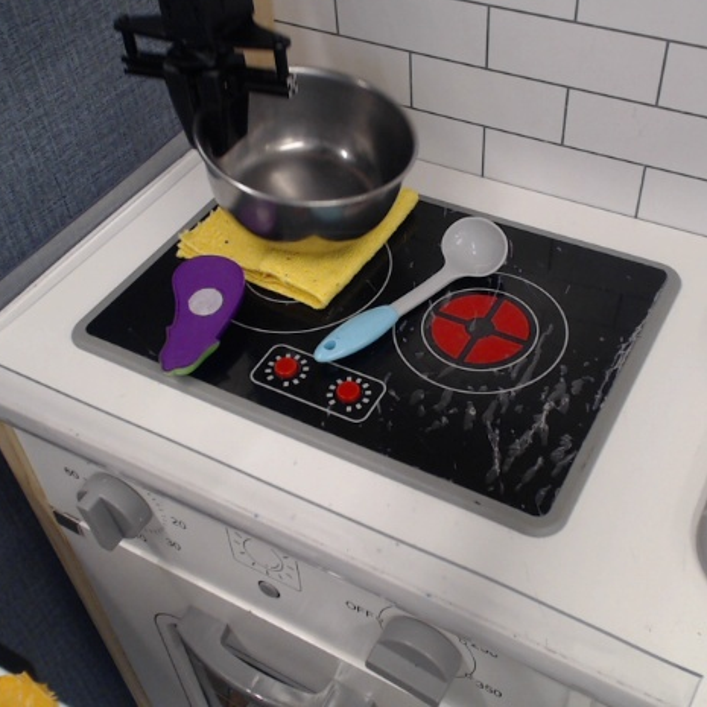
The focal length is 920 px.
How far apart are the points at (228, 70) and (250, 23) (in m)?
0.03
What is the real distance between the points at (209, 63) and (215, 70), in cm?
1.9
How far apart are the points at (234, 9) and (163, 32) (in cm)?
3.9
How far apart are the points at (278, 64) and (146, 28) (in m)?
0.08
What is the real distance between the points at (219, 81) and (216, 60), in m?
0.01
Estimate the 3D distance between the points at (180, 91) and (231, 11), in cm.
5.1
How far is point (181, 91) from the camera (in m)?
0.49
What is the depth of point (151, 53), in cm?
50.9
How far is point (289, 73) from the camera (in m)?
0.48
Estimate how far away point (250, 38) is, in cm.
47.2
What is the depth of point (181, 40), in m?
0.47
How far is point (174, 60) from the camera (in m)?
0.49
